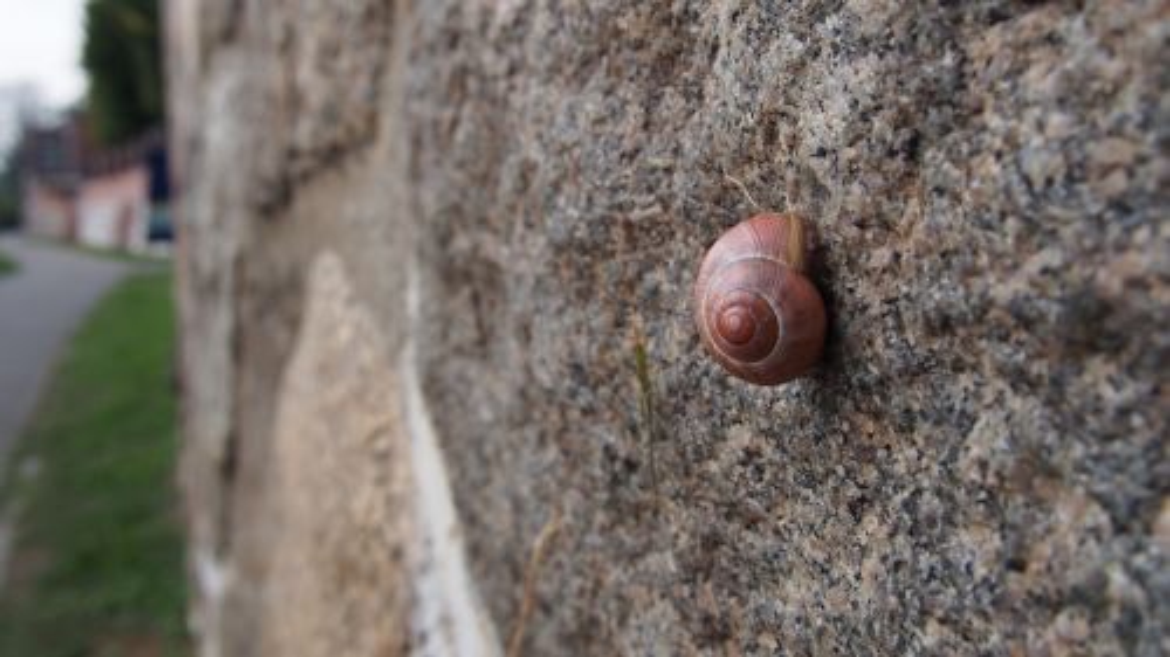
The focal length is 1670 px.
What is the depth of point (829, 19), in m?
0.21
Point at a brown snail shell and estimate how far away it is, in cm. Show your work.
Position in the image: (761, 300)
Edge pixels: (756, 216), (766, 384)
Size in the image = √((766 − 756)² + (384 − 216)²) = 168 px
Actual size ≈ 2.1 cm
Depth = focal length × actual size ÷ size in the image = 1670 × 2.1 ÷ 168 = 20.9 cm
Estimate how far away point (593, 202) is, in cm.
21.1
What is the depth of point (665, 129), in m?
0.21
